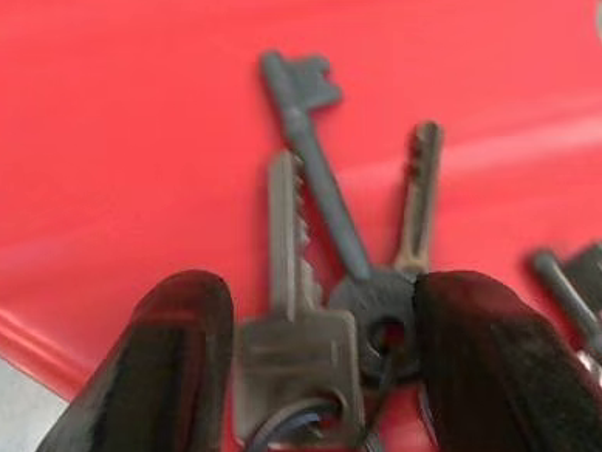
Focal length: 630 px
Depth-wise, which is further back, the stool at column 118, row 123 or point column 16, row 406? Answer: Point column 16, row 406
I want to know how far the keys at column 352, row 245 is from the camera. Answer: 0.121 meters
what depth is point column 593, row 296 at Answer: 0.115 meters
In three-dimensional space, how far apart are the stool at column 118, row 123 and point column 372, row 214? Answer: 0.056 meters
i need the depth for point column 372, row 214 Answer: 0.125 meters
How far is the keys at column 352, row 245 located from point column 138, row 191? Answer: 0.045 meters
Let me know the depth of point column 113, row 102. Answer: 0.132 meters
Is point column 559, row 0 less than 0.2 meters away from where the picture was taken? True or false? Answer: True
